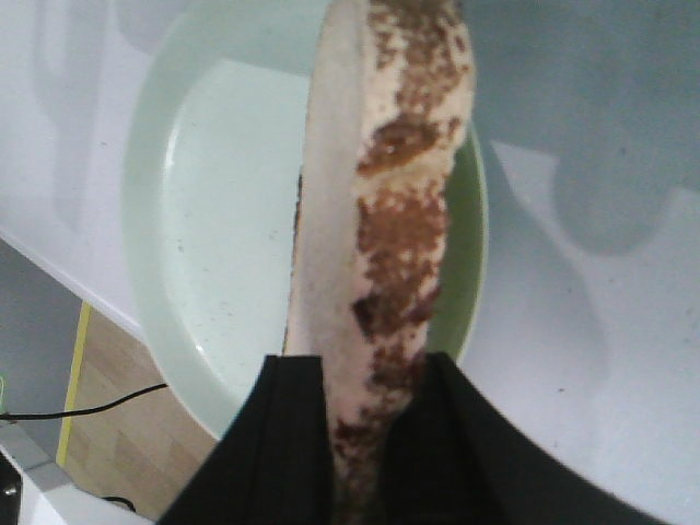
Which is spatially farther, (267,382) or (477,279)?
(477,279)

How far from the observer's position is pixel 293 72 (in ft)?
0.703

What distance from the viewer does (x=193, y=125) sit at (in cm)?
25.3

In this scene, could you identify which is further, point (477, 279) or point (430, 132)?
point (477, 279)

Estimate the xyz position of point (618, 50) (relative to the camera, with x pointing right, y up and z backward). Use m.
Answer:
(0.076, 0.056, -0.152)

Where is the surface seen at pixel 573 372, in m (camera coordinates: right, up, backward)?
(0.069, -0.037, -0.164)

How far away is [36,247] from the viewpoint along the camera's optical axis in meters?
0.365

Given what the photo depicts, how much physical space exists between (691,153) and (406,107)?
0.326 ft

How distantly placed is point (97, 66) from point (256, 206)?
0.503ft

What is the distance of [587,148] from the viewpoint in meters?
0.157

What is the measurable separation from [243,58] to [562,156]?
0.455 ft

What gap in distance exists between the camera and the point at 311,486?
0.088 m

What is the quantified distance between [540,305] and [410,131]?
10.0 centimetres

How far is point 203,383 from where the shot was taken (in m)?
0.249

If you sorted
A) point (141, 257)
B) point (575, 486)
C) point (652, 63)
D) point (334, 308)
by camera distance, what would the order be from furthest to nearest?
point (141, 257)
point (652, 63)
point (334, 308)
point (575, 486)

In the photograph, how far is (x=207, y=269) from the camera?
25.4 centimetres

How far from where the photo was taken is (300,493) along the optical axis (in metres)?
0.086

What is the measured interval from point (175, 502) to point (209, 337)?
0.568 feet

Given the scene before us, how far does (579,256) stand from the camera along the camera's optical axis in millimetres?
161

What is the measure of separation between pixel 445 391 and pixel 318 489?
0.033 m

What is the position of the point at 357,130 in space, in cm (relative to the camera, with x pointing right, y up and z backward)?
(0.2, 2.0, -9.1)

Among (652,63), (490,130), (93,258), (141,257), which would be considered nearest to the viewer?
(652,63)

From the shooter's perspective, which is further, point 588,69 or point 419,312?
point 588,69
